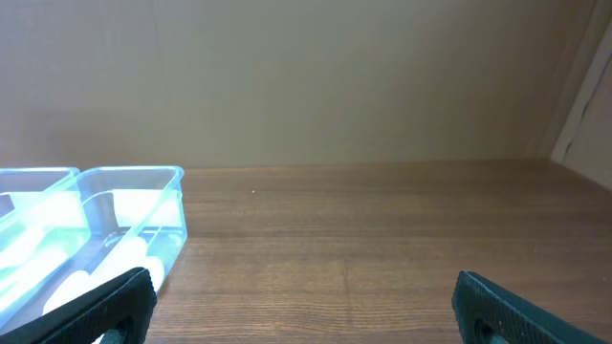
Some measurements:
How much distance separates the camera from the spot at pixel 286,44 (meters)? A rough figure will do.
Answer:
0.53
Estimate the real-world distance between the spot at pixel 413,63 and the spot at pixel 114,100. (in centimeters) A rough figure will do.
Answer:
55
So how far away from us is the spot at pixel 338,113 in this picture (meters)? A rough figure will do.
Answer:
0.59
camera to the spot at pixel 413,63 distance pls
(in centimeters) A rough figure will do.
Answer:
55
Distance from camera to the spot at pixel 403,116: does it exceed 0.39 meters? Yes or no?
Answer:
Yes
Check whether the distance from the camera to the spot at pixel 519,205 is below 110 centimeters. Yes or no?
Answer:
Yes
